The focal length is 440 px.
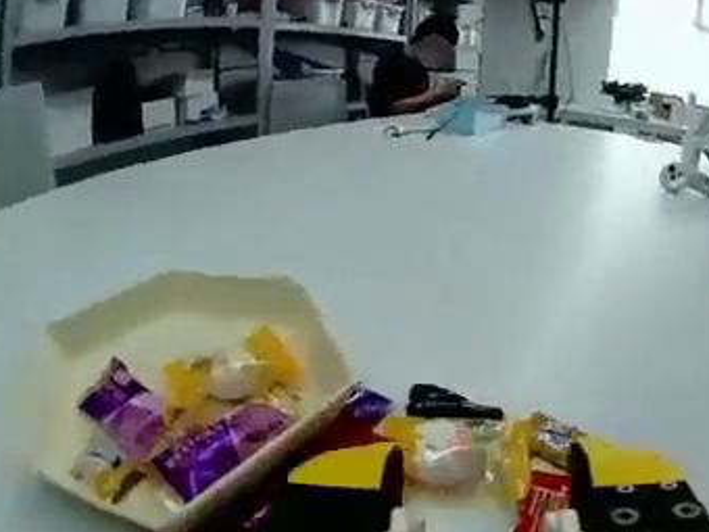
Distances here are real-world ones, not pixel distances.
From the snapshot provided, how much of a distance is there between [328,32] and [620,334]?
9.275 ft

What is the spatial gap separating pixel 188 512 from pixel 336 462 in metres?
0.080

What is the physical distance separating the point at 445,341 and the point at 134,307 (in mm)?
223

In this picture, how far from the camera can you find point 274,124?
2423 mm

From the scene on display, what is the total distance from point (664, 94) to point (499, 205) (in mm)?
3308

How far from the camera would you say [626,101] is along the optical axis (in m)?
2.946

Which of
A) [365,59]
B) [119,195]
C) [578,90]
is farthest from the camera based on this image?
[578,90]

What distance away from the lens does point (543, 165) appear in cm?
80.7

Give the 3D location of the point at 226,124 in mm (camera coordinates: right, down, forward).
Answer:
(-731, -740, 2247)

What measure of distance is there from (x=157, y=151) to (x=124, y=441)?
8.907 feet

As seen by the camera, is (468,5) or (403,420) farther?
(468,5)

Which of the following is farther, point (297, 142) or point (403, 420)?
point (297, 142)

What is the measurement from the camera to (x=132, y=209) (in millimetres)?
613

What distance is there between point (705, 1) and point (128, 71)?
5.629 m

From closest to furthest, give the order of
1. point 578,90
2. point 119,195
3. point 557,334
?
point 557,334 → point 119,195 → point 578,90

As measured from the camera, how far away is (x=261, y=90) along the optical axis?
2.310 m

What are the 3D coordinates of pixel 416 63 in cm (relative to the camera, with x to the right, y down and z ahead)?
(26.2, -100.1, 201.4)

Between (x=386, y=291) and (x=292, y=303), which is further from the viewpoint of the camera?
(x=386, y=291)

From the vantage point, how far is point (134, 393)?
0.681 ft

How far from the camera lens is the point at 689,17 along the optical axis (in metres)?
3.350

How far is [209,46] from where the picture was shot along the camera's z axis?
8.426ft

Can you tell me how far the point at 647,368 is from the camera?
0.228 m

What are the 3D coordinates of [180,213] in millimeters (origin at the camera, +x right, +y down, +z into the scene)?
(-246, -68, 576)
